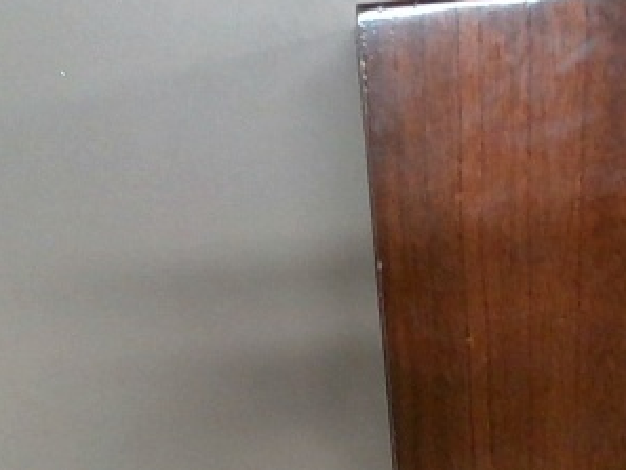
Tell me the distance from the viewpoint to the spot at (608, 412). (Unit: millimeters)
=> 372 millimeters
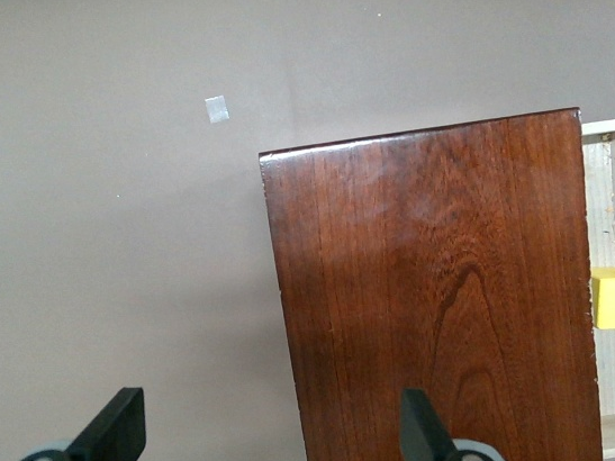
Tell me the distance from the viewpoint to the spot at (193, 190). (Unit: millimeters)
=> 550 millimeters
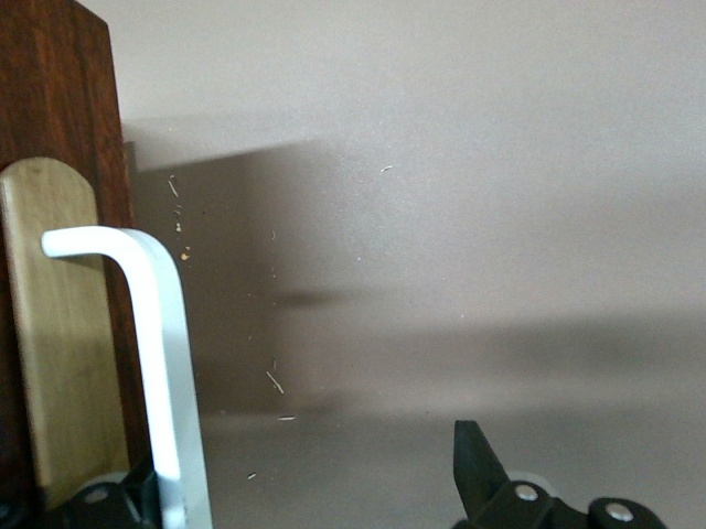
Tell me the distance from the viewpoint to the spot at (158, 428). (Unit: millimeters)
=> 114 millimeters
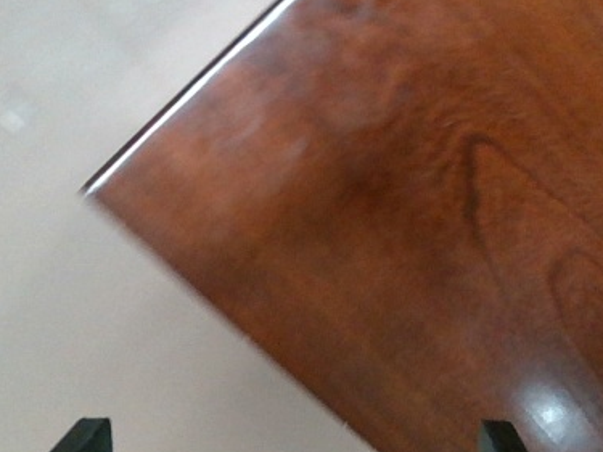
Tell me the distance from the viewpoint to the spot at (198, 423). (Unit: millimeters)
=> 583 millimeters
